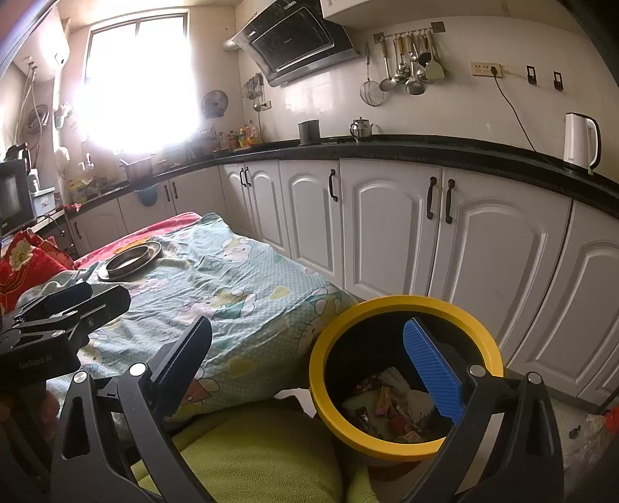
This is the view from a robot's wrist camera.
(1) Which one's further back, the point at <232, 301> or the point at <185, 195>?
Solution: the point at <185, 195>
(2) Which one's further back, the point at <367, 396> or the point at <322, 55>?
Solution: the point at <322, 55>
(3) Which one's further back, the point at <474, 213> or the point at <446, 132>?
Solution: the point at <446, 132>
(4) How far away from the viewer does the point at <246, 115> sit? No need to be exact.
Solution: ~83 inches
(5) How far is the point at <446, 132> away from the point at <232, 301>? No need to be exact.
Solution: ~47 inches
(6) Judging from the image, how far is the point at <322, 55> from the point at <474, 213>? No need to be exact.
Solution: ~52 inches
